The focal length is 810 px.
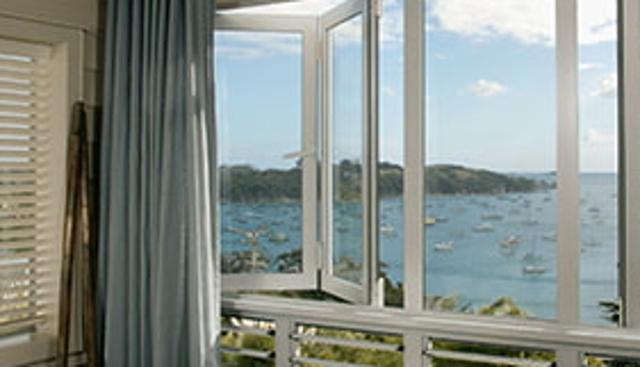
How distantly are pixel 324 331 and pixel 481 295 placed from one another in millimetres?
690

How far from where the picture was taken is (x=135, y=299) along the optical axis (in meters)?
3.32

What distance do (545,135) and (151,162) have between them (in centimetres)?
155

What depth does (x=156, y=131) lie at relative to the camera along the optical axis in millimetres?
3307

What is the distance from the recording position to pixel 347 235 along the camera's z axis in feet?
10.5

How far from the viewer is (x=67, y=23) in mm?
3485

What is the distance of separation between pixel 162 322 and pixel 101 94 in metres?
1.05

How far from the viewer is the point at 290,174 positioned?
332 cm

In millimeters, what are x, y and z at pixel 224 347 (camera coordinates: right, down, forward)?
(-389, 693, 3462)

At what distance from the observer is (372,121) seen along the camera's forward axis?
3.11 meters

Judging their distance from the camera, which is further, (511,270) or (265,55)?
(265,55)

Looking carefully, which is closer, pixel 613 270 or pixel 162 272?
pixel 613 270

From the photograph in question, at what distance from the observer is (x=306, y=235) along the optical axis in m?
3.27

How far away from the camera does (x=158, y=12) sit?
3.31 metres

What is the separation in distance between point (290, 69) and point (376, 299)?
99cm

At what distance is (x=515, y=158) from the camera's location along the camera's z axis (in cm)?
276

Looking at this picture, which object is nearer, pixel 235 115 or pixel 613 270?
pixel 613 270

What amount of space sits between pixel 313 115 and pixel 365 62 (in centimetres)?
31

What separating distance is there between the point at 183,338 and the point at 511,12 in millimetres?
1742

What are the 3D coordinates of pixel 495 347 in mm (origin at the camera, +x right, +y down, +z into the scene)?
(621, 579, 2776)

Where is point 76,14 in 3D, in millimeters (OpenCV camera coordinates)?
(-973, -681, 3523)
